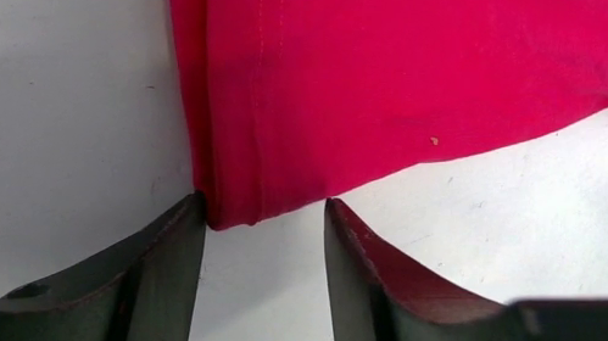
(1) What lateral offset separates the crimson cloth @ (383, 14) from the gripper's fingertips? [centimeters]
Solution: 3.9 cm right
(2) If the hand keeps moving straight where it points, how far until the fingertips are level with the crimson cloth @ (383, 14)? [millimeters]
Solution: approximately 54 mm
